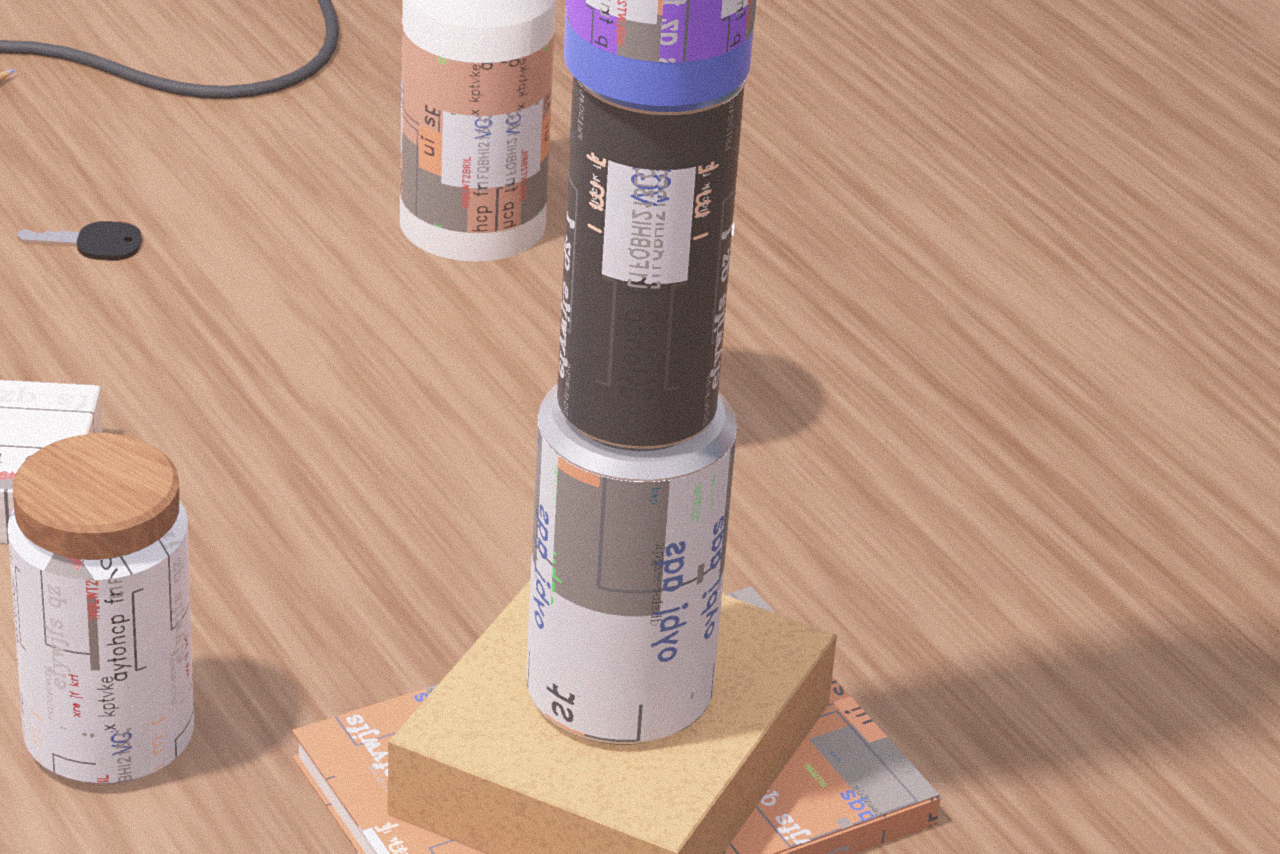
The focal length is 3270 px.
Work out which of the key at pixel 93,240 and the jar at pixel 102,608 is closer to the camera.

That would be the jar.

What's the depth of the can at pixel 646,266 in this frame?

Roughly 40.1 inches.

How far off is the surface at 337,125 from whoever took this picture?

I'd estimate 61.1 inches.

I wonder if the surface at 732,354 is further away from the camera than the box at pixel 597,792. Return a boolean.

True

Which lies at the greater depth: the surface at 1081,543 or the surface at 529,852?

The surface at 1081,543 is farther.

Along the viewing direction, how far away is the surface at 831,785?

It's 46.2 inches away.

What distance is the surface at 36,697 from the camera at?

Roughly 45.4 inches from the viewpoint.

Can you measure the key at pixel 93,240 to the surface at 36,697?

My estimate is 13.9 inches.

